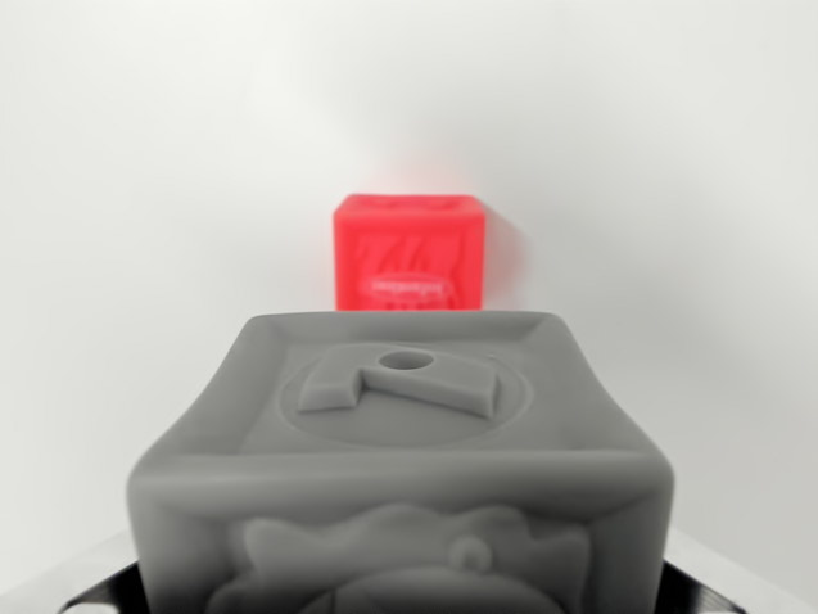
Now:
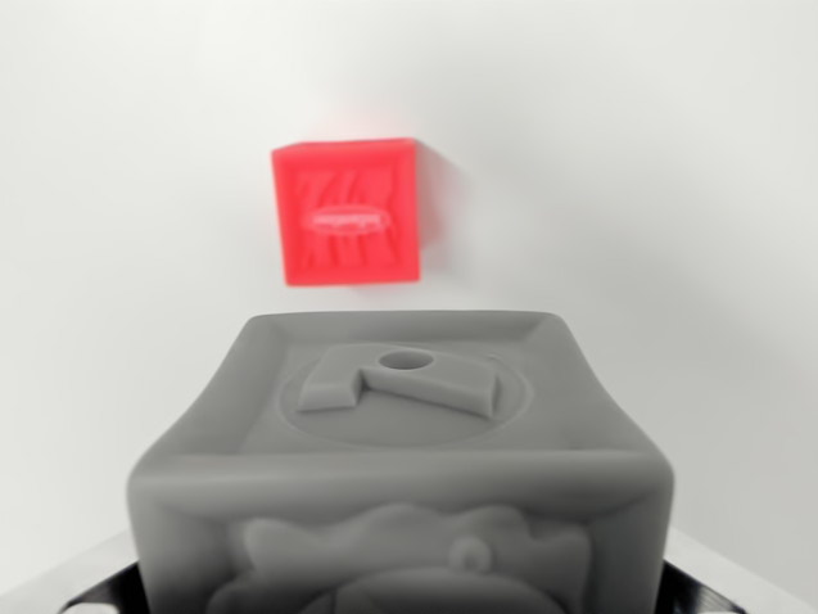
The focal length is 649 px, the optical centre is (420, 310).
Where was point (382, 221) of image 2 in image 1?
[444, 290]
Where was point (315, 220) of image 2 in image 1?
[374, 286]
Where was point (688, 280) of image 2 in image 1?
[747, 356]
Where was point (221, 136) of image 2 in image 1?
[271, 183]
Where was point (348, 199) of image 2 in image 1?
[411, 266]
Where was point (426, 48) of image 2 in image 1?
[494, 105]
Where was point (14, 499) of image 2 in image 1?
[25, 542]
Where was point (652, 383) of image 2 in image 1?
[702, 459]
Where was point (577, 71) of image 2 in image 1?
[648, 137]
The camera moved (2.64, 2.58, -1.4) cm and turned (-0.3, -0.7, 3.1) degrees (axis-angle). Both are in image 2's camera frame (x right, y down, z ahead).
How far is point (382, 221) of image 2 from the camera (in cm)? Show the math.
In image 1: (444, 290)
Lens distortion: small
Without the rotation = (444, 290) rotated by (0.3, 0.7, -3.1) degrees = (451, 285)
Shift in x = 451 - 382 = 69 px
Pixels from centre = 451 - 420 = 31 px
Depth = (focal length * move right - pixels from centre * move ahead) / shift = (649 * 2.64 - 31 * (-1.4)) / 69 = (1713.36 - (-43.4)) / 69 = 1756.76 / 69 = 25.5 cm
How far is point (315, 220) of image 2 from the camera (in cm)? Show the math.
In image 1: (374, 286)
Lens distortion: small
Without the rotation = (374, 286) rotated by (0.3, 0.7, -3.1) degrees = (381, 285)
Shift in x = 381 - 315 = 66 px
Pixels from centre = 381 - 420 = -39 px
Depth = (focal length * move right - pixels from centre * move ahead) / shift = (649 * 2.64 - (-39) * (-1.4)) / 66 = (1713.36 - 54.6) / 66 = 1658.76 / 66 = 25.1 cm
